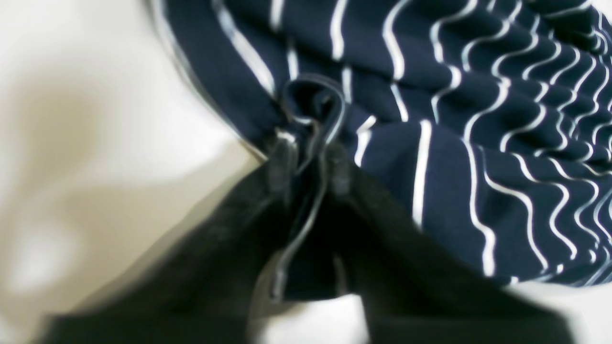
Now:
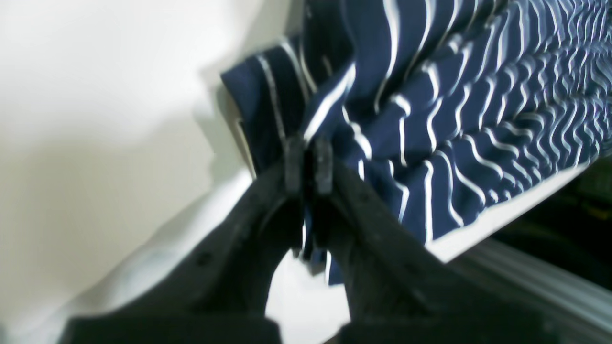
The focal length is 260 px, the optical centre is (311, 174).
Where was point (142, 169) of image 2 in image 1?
[75, 149]
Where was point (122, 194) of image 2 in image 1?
[38, 175]
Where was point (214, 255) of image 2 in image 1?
on the gripper
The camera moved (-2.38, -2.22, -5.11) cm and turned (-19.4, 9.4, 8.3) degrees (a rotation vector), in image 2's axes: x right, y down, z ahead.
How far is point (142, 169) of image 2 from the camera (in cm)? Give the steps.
Match in image 1: (75, 149)
Lens distortion: small
With the camera's turn undone = (75, 149) rotated by (19.4, -9.4, -8.3) degrees = (-52, 88)
Shift in x = -52 - 142 = -194 px
Pixels from centre = -52 - 311 = -363 px
Depth = (focal length * move right - pixels from centre * move ahead) / shift = (260 * (-2.38) - (-363) * (-5.11)) / (-194) = (-618.8 - 1854.93) / (-194) = -2473.73 / (-194) = 12.8 cm
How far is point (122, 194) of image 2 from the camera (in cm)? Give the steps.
Match in image 1: (38, 175)
Lens distortion: small
With the camera's turn undone = (38, 175) rotated by (19.4, -9.4, -8.3) degrees = (-87, 129)
Shift in x = -87 - 122 = -209 px
Pixels from centre = -87 - 311 = -398 px
Depth = (focal length * move right - pixels from centre * move ahead) / shift = (260 * (-2.38) - (-398) * (-5.11)) / (-209) = (-618.8 - 2033.78) / (-209) = -2652.58 / (-209) = 12.7 cm
